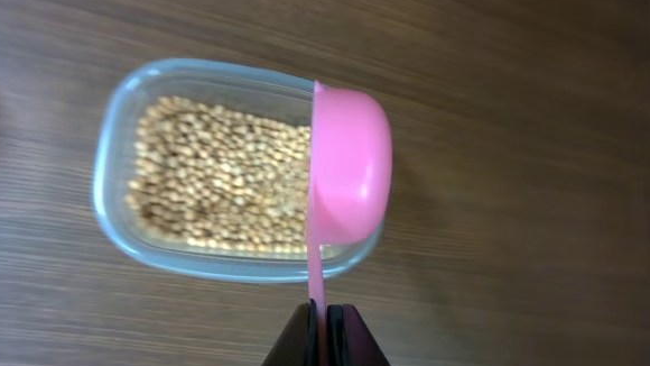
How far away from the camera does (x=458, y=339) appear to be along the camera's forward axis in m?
0.302

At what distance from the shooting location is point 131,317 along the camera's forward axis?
23.8 centimetres

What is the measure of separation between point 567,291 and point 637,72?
27.7 cm

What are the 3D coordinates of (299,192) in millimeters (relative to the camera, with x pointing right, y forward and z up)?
(-17, 249, -7)

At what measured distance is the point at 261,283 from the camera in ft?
0.867

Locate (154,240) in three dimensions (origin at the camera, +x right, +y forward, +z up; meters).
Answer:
(-0.091, 0.192, -0.031)

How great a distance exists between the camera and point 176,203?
0.728 ft

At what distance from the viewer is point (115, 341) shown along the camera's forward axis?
233mm

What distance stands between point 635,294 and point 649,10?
1.119 feet

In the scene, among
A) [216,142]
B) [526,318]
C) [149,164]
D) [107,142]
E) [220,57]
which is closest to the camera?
[107,142]

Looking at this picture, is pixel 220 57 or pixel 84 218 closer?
pixel 84 218

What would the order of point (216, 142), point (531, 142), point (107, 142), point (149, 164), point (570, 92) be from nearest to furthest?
1. point (107, 142)
2. point (149, 164)
3. point (216, 142)
4. point (531, 142)
5. point (570, 92)

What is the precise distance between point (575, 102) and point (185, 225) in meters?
0.402

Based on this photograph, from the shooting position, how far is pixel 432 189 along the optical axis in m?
0.317

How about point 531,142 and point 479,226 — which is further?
point 531,142

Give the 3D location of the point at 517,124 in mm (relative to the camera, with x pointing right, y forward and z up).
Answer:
(189, 355, 58)

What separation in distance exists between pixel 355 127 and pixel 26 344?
24.4 centimetres

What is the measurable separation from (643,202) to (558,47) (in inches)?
7.55

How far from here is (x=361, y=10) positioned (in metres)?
0.325

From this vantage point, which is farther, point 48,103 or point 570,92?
point 570,92

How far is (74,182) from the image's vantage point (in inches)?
9.49

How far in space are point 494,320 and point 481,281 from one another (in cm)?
3.6

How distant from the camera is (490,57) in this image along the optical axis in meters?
0.358
